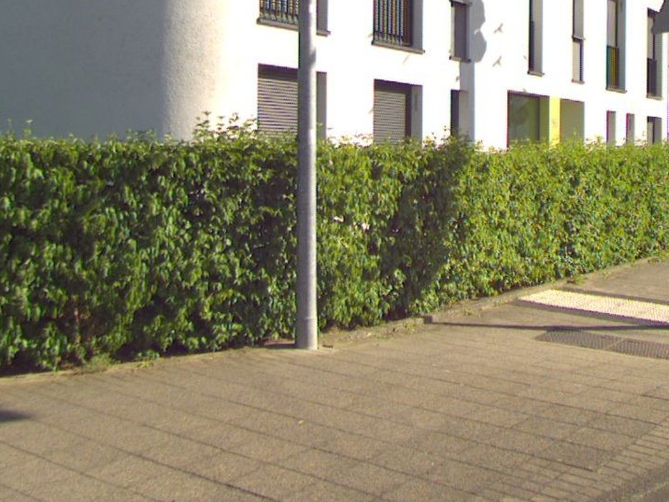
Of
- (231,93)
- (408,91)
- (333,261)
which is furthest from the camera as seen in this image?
(408,91)

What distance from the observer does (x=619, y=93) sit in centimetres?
2224

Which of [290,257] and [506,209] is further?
[506,209]

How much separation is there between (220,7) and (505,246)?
432cm

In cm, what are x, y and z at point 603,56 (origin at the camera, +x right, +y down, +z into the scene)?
(633, -437, 2125)

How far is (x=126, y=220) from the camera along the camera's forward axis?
6.12m

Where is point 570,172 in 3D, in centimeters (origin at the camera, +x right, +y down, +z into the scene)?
(275, -88, 1067)

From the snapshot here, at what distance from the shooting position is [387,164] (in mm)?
7557

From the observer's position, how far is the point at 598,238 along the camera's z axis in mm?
11667

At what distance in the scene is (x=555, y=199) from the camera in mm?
10399

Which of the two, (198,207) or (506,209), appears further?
(506,209)

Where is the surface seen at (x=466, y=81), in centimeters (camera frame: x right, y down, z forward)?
(228, -280, 1575)

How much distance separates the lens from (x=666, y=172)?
13479mm

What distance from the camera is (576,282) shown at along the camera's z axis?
10.6 metres

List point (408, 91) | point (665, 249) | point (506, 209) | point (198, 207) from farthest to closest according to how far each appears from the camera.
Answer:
point (408, 91), point (665, 249), point (506, 209), point (198, 207)

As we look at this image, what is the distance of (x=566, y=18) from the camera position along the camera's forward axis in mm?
19333

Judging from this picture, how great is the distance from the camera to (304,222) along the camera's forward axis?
21.9 ft

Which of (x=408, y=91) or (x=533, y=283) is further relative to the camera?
(x=408, y=91)

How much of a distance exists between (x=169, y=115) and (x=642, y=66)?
16.6 metres

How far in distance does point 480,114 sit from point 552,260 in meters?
5.99

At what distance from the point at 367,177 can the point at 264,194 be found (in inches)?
41.8

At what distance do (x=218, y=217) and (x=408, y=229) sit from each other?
2021mm

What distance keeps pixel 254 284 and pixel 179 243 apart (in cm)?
66
